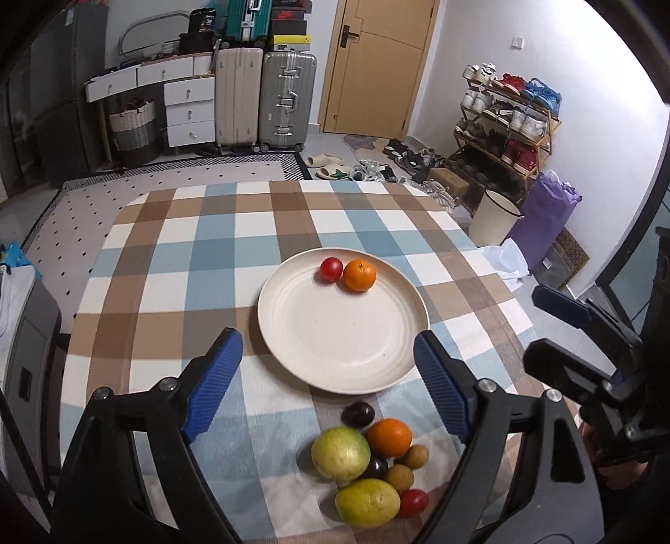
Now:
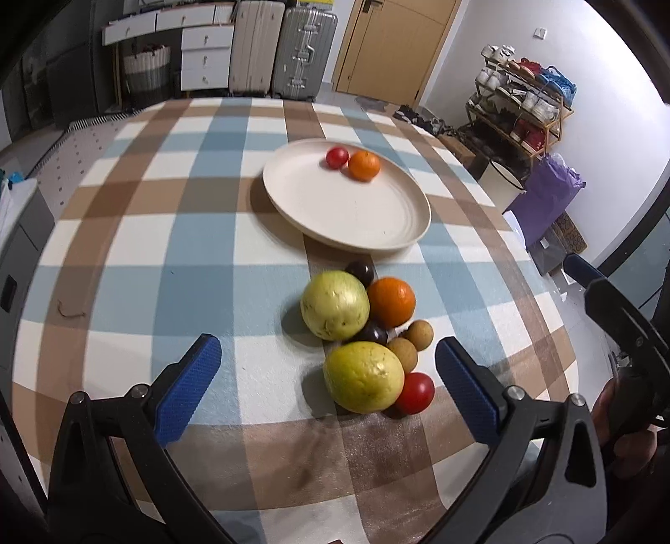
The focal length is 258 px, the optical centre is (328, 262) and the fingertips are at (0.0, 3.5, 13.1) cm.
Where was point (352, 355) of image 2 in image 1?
[356, 499]
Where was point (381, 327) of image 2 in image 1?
[381, 459]
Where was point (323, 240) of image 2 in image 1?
[326, 390]
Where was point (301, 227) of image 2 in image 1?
[305, 381]
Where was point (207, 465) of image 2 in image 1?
out of view
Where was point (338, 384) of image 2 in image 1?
[347, 517]
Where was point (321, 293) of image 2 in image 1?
[328, 459]
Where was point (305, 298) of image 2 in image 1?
[315, 457]
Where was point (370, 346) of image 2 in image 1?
[371, 488]
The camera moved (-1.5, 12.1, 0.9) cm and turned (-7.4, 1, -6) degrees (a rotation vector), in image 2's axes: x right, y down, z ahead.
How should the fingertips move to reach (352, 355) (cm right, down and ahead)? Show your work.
Match in image 1: (356, 499)
Lens distortion: too large to triangulate
Depth ~ 16.6 cm
Right of the camera ~ 1.6 cm
Down from the camera ~ 6.3 cm
From the fingertips = (right, down, depth) - fingertips = (1.6, 6.3, 16.6) - (0.0, 3.5, 13.1) = (1.6, 2.8, 3.5) cm
Would closing now pinch that exact spot? no
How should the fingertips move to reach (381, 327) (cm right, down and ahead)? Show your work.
Match in image 1: (381, 459)
Lens distortion: too large to triangulate
Depth ~ 21.4 cm
Right of the camera ~ 4.6 cm
Down from the camera ~ 5.6 cm
From the fingertips = (right, down, depth) - fingertips = (4.6, 5.6, 21.4) - (0.0, 3.5, 13.1) = (4.6, 2.1, 8.3) cm
Would closing now pinch that exact spot? no
